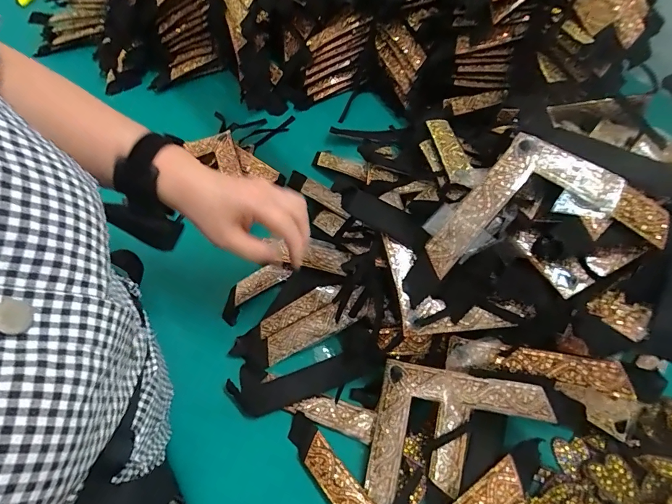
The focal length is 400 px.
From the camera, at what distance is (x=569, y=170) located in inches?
13.54

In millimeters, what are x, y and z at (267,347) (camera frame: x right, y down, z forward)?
(-78, 108, 442)

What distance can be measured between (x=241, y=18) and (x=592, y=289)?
57.1cm

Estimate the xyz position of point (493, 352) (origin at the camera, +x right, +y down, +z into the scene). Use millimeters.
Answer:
(144, 92, 365)

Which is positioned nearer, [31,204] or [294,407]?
[31,204]

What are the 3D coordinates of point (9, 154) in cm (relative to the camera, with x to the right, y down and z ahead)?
(-14.4, -4.3, 17.2)

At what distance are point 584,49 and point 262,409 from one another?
1.956 feet

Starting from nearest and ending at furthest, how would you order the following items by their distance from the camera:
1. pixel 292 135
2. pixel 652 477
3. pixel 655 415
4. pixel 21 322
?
pixel 21 322 → pixel 652 477 → pixel 655 415 → pixel 292 135

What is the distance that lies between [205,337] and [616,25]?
654 millimetres

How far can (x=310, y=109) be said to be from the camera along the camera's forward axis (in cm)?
66.1

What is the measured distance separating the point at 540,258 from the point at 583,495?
0.748 feet

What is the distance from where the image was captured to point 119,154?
329mm

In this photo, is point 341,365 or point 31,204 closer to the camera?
point 31,204

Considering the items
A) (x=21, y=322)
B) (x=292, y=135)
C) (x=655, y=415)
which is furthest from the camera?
(x=292, y=135)

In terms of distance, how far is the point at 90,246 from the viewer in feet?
0.636

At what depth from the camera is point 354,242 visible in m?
0.445

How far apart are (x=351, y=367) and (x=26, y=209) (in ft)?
1.070

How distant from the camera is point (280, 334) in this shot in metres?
0.444

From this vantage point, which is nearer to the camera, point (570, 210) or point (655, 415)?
point (570, 210)

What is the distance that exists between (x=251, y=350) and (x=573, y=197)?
35.0 cm

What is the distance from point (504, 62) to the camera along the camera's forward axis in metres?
0.591

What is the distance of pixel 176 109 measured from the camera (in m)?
0.695

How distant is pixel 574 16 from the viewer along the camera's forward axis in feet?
1.771
